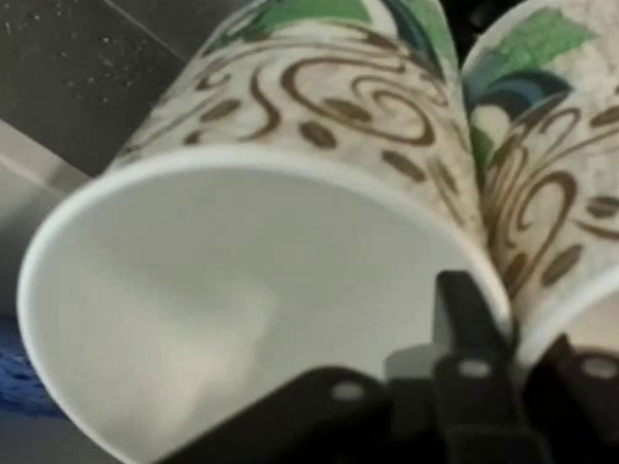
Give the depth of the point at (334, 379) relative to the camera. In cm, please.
12.1 centimetres
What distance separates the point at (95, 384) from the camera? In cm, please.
18.6 centimetres
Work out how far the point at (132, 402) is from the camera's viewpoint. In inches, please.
7.6 inches
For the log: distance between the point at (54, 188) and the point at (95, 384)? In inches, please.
5.9 inches
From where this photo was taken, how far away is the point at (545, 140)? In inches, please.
6.8 inches
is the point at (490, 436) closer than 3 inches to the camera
no
